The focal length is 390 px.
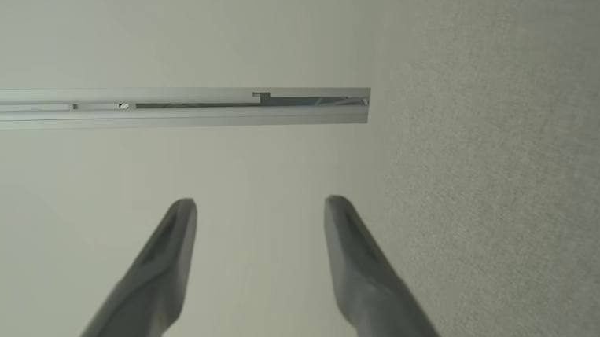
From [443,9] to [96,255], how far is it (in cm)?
80.1

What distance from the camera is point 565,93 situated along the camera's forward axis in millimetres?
187

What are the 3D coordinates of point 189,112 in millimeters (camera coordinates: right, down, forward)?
(-217, -109, 738)

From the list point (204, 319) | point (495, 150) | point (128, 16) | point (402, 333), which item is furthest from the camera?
point (204, 319)

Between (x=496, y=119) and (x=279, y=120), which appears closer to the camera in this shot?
(x=496, y=119)

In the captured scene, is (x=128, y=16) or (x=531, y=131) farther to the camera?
(x=128, y=16)

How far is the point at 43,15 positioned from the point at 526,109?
0.77 m

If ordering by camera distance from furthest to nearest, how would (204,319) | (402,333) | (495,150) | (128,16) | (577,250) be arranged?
(204,319) → (128,16) → (495,150) → (577,250) → (402,333)

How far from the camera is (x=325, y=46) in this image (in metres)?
0.73

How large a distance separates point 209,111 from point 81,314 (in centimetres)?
56.1

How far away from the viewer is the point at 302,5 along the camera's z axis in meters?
0.70

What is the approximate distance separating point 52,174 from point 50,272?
0.23 m

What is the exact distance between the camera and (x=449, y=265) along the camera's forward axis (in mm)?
273

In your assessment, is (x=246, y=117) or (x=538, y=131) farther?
(x=246, y=117)

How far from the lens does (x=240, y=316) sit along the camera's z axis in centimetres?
87.9

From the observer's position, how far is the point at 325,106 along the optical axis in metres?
0.77

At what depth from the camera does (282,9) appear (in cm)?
69.9

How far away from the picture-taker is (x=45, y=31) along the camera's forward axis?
0.66 m

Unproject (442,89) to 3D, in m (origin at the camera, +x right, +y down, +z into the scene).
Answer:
(0.103, -0.058, 0.298)

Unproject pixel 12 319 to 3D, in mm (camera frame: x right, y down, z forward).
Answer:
(-666, 352, 814)

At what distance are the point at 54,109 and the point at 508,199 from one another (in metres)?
0.77

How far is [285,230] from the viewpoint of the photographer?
2.709 ft

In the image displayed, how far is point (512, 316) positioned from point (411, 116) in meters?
0.19
